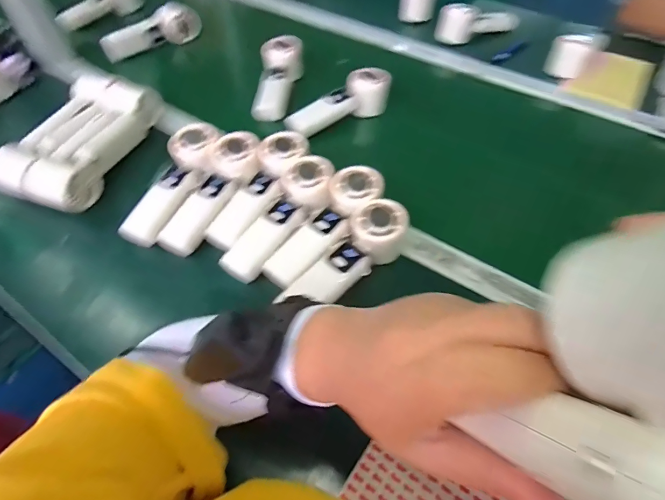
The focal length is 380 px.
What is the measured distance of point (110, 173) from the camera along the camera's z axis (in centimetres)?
51.3

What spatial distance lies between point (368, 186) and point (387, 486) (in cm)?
29.3

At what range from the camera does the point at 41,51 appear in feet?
2.249

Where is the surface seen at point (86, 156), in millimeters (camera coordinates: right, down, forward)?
(-316, -120, 490)

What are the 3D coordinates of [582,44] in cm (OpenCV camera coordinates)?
(43.0, -35.4, 65.8)

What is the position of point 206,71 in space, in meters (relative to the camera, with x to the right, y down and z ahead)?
(-0.344, -0.487, 1.042)

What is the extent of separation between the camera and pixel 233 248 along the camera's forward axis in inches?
16.54

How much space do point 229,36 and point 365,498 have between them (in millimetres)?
1095

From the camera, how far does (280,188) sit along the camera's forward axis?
464mm

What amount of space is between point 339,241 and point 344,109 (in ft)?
0.862

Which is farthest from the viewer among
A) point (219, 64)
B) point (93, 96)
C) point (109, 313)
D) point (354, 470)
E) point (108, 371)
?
point (219, 64)

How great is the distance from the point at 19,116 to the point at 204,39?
52.3 cm

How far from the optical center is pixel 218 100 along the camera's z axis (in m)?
1.107

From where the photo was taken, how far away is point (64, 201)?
454mm

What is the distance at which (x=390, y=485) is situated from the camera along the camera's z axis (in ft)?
1.009

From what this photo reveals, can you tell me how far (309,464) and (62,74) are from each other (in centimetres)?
82.2

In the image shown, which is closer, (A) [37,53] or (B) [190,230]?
(B) [190,230]

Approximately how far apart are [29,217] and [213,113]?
71.9 cm

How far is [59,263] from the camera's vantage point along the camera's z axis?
1.459 ft

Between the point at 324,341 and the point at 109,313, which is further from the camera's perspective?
the point at 109,313

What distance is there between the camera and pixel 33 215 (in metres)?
0.496

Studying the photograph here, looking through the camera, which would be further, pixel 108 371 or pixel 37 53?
pixel 37 53

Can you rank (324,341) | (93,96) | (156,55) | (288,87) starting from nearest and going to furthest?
(324,341)
(93,96)
(288,87)
(156,55)
